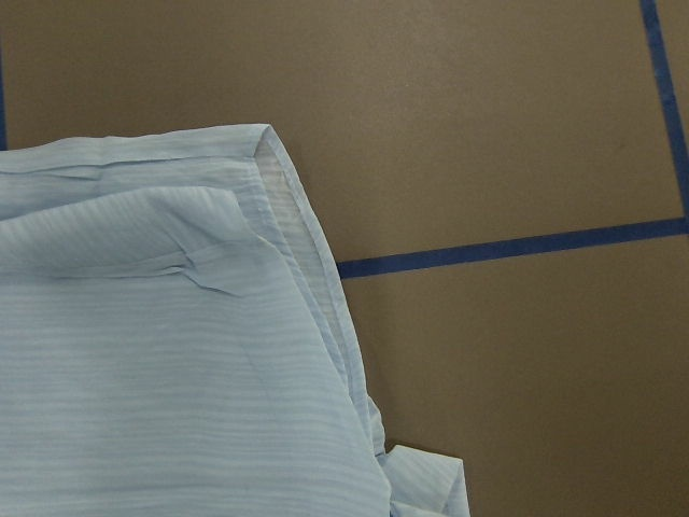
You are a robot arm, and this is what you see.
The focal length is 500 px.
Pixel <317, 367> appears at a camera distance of 10.5 inches.
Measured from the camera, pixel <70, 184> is 10.8 inches away.
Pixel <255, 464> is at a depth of 10.3 inches.
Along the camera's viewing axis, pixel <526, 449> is 10.7 inches out.
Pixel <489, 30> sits 11.9 inches from the camera.
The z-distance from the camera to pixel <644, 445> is 10.8 inches.
